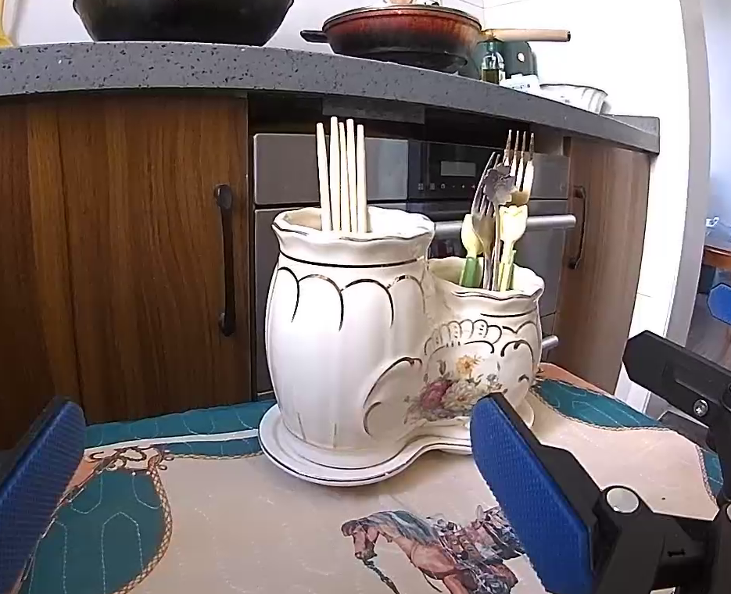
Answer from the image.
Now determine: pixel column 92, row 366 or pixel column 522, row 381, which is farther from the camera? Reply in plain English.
That would be pixel column 92, row 366.
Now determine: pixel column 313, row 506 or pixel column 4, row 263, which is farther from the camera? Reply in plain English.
That would be pixel column 4, row 263.
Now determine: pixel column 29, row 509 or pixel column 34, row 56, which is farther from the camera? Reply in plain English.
That would be pixel column 34, row 56.
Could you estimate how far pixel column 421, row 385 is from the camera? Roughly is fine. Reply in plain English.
Somewhere near 10 in.
